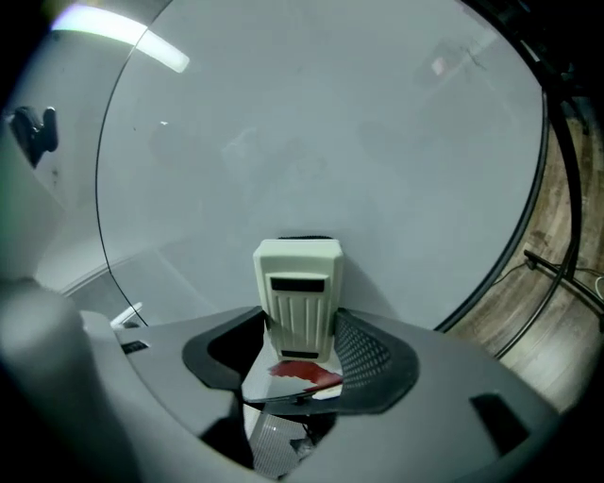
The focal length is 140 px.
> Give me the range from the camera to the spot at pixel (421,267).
9.4 centimetres
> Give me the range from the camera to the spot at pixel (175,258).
15.2 centimetres
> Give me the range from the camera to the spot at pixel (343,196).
9.3 centimetres
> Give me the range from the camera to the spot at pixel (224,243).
12.5 centimetres
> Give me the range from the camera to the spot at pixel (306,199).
9.9 centimetres
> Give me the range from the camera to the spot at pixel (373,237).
9.6 centimetres
